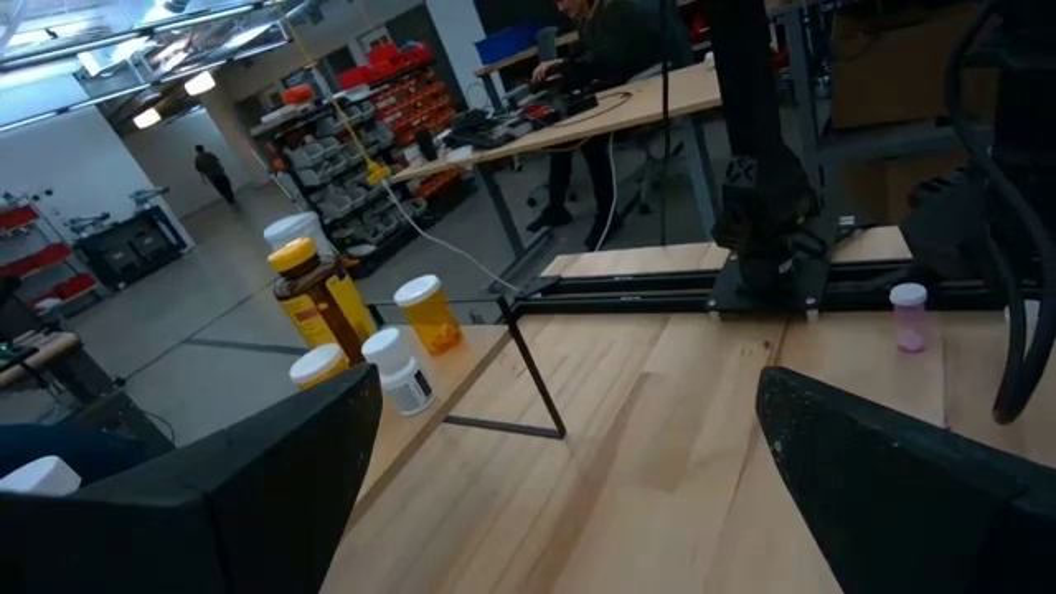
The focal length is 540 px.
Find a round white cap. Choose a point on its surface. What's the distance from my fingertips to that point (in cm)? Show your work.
Where the fingertips would meet: pixel (581, 395), depth ≈ 11.0 cm
Round white cap: pixel (419, 289), depth ≈ 50.3 cm
Forward = object depth - fingertip depth = 50.3 - 11.0 = 39.3 cm
Right of the fingertips ≈ -11.5 cm
Down from the fingertips ≈ -3.1 cm
Total distance = √(forward² + right² + down²) = √(39.3² + (-11.5)² + (-3.1)²) = 41.1 cm
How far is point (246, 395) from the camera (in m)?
2.983
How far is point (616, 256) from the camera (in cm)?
91.0
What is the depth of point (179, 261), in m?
5.186
